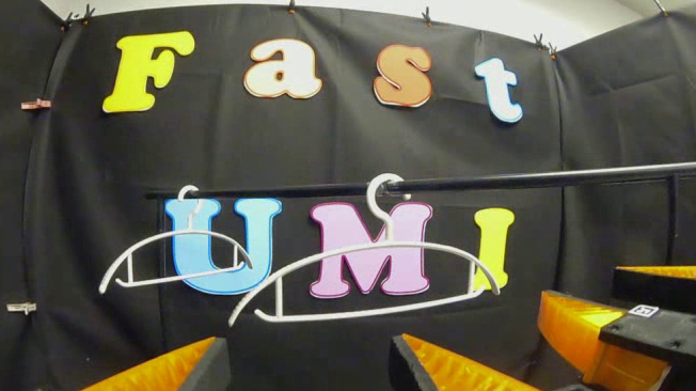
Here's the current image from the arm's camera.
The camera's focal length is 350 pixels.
camera-to-pixel x=42, y=290 distance: 70.9 centimetres
pixel x=366, y=24 or pixel x=182, y=82 in front: pixel x=182, y=82
pixel x=471, y=172 camera distance: 99.9 centimetres
sensor-to-pixel x=160, y=143 distance: 88.2 centimetres
lens-to-pixel x=549, y=166 distance: 99.4 centimetres
